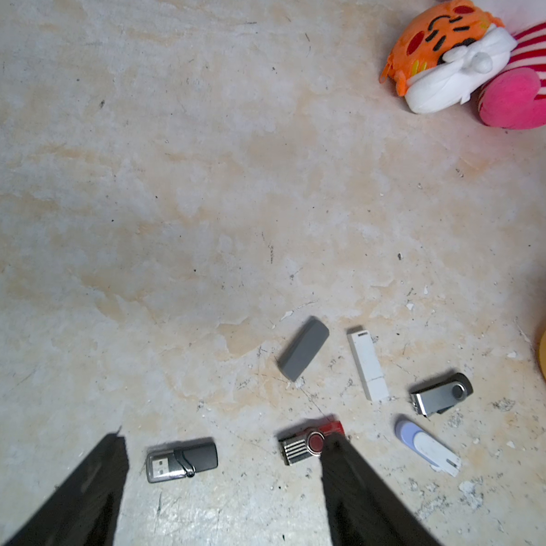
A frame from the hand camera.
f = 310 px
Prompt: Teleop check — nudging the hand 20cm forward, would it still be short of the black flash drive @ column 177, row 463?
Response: No.

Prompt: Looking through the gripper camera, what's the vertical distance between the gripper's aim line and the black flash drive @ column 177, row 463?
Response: Down 14cm.

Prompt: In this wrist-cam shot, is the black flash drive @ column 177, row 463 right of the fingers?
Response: No.

